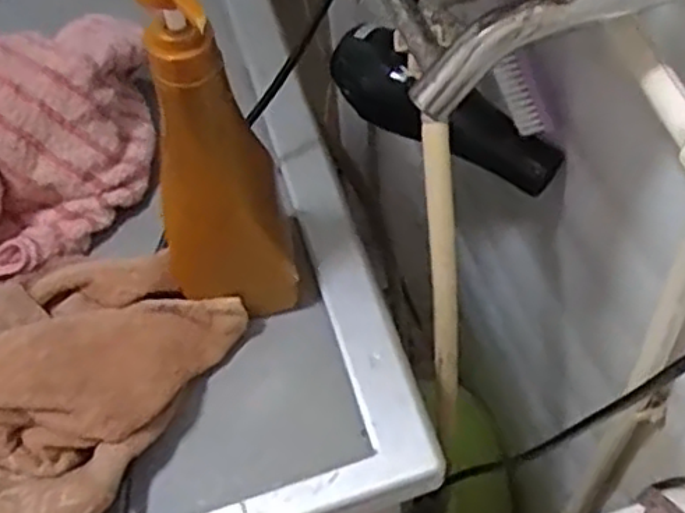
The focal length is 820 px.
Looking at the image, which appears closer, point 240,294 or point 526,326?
point 240,294

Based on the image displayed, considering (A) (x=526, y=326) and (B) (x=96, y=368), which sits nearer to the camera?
(B) (x=96, y=368)

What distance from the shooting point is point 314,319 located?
1.997 feet

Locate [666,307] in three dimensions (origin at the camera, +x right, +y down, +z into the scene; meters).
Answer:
(0.216, 0.034, 0.542)

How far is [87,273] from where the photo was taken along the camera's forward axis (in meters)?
0.579

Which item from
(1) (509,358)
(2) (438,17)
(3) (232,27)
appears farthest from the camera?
(1) (509,358)

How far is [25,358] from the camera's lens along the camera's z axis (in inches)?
21.04

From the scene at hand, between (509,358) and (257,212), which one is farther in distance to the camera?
(509,358)

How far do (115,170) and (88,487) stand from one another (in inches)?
9.67

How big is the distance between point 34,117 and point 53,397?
211mm

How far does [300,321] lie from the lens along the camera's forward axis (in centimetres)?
61.1

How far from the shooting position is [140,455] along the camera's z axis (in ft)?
1.763

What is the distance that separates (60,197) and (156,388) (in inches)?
7.30

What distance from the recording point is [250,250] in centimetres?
56.0

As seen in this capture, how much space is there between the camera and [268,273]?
57.9cm

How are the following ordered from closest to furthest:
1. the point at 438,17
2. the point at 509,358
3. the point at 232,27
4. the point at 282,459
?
the point at 438,17, the point at 282,459, the point at 232,27, the point at 509,358

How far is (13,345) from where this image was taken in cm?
54.0

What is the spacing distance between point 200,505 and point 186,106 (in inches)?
10.40

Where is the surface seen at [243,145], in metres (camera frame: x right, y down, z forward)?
(-0.061, -0.068, 0.500)

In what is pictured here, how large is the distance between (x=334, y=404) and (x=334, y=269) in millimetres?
102

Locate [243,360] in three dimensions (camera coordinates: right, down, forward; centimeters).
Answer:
(-7.1, 7.4, 60.3)

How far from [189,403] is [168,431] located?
0.022 meters

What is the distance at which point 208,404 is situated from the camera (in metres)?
0.586
